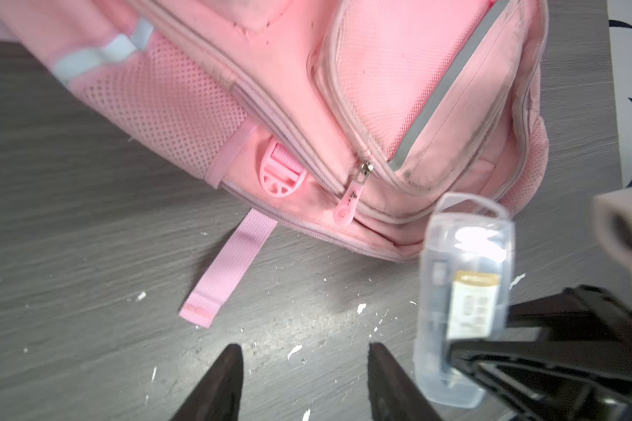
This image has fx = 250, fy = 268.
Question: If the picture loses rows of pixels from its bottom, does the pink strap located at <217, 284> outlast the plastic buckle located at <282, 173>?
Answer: no

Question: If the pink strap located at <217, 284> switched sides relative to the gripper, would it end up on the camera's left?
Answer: no

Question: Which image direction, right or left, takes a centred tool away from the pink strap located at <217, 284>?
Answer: right

